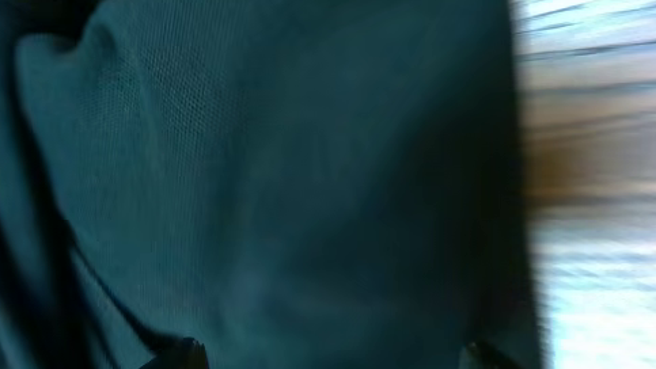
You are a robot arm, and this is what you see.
<question>Determine how far the end effector tips are from the dark fabric located at (209, 155). In centimetres, please. No need to be exact. Answer in JSON.</question>
<answer>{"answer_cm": 8}</answer>
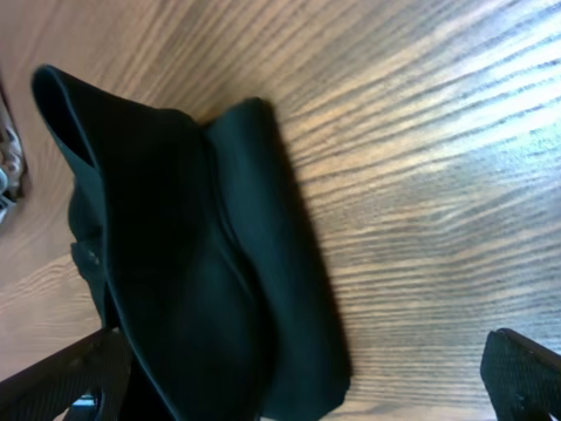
<question>Determine how far the end effector tips are from the dark fabric located at (196, 255). In centimetres, please. No need to be exact. Answer in JSON.</question>
<answer>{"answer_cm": 12}</answer>
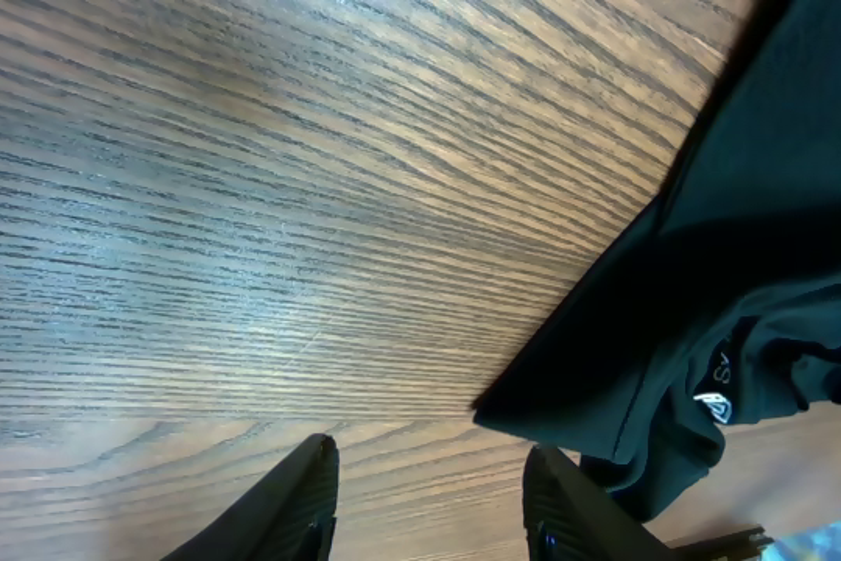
<question>Determine how far the end effector tips are from the white logo located at (707, 398). In centimetres, please. No need to be exact. Answer in JSON.</question>
<answer>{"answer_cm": 19}</answer>
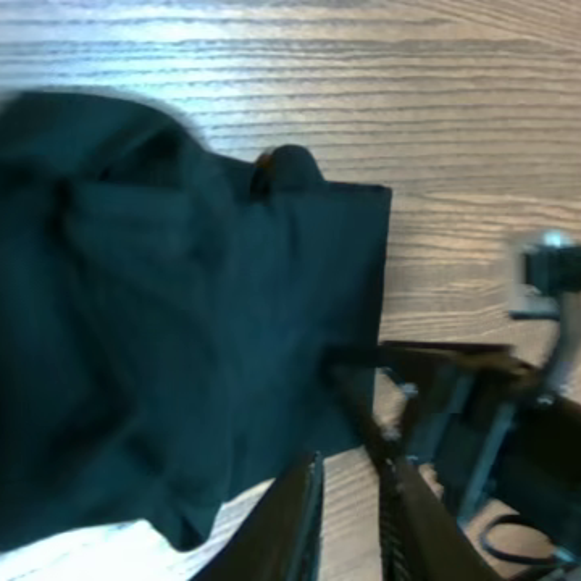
<question>Determine how far the end effector tips are from the black fabric located at (139, 275). In centimetres, please. No need to be exact. Answer in JSON.</question>
<answer>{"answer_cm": 20}</answer>
